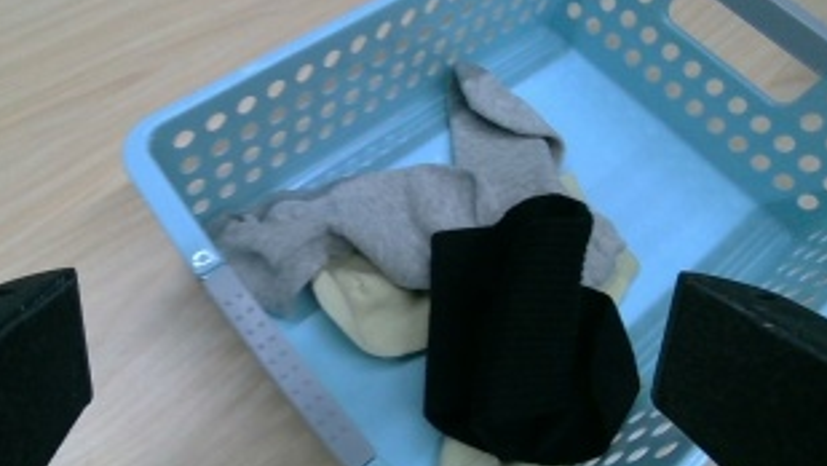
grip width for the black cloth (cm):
8.0
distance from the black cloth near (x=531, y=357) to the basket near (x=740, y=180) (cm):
20.7
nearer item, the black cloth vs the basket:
black cloth
